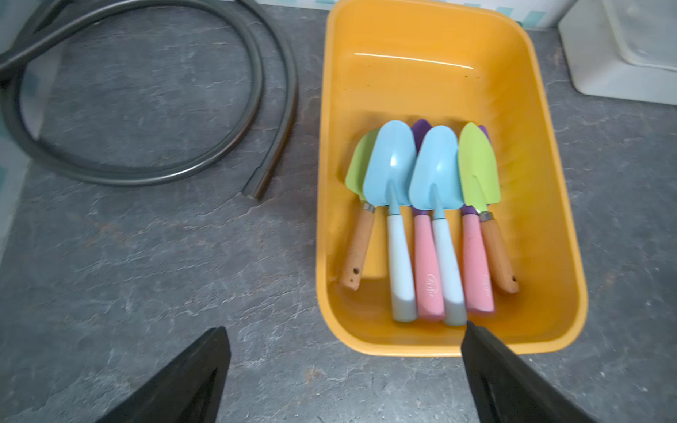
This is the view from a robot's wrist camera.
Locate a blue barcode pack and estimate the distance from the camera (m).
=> No blue barcode pack in this image
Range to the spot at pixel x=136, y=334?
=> 0.240m
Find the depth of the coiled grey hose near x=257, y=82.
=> 0.300m
